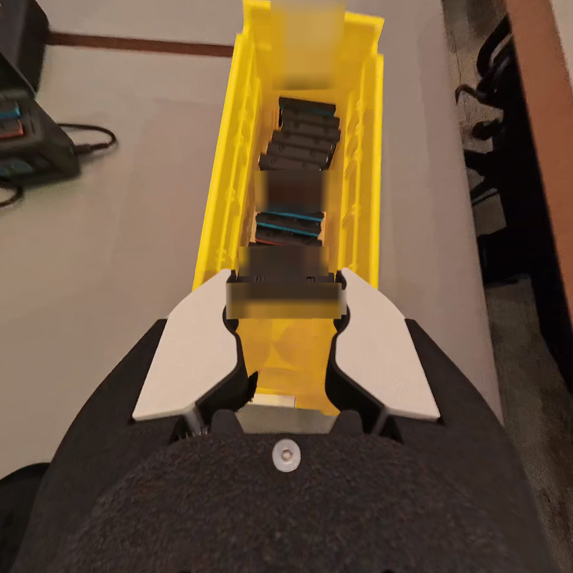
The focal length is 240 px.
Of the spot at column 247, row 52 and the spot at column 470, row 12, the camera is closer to the spot at column 247, row 52.
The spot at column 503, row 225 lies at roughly 101.9 centimetres from the camera.
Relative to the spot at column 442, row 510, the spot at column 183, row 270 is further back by 19.8 centimetres.
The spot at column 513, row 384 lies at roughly 90.4 centimetres from the camera.
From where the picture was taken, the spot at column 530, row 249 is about 24.2 centimetres away.
